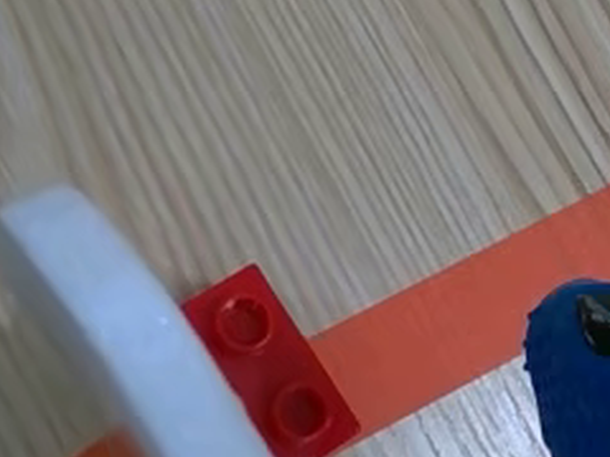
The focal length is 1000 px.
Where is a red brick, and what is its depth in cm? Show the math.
Pixel: (273, 366)
Opposite edges: (218, 282), (326, 454)
Size in the image = √((326 - 218)² + (454 - 282)²) = 203 px
Real size ≈ 3.7 cm
Depth = focal length · real size / size in the image = 1000 · 3.7 / 203 = 18.2 cm
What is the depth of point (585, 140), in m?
0.199
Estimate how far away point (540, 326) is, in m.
0.122
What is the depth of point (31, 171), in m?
0.183
